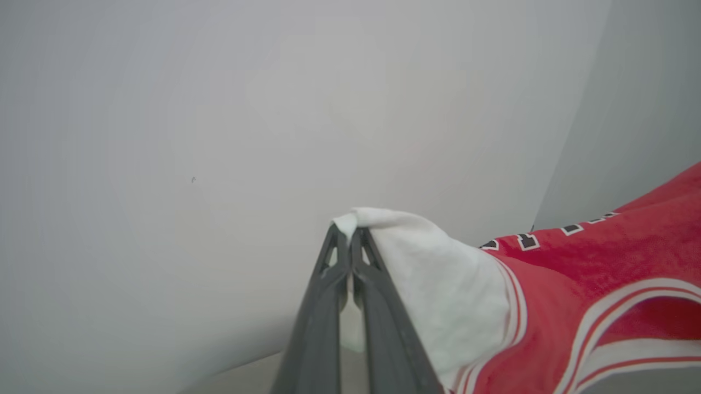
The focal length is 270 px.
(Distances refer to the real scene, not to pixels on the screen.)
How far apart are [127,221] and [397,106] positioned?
0.478 meters

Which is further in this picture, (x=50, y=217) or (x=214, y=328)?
(x=214, y=328)

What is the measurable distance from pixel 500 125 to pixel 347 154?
341 mm

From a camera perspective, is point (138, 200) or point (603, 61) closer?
point (138, 200)

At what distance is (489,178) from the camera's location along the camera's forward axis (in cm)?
62.6

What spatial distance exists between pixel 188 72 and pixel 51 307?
0.431 m

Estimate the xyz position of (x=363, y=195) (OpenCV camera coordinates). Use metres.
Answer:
(0.032, 0.011, 0.533)

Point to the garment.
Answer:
[575,273]

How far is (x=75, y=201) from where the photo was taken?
0.381 m

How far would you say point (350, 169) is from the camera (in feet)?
1.640

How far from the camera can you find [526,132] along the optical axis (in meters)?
0.598

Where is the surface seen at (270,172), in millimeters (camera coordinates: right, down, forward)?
(-129, -29, 454)

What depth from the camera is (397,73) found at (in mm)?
452

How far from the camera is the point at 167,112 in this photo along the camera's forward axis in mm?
373

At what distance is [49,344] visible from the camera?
1.309 feet

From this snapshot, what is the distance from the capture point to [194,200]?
434 mm

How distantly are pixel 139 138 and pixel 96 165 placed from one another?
0.072m

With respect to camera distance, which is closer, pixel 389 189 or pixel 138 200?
pixel 138 200
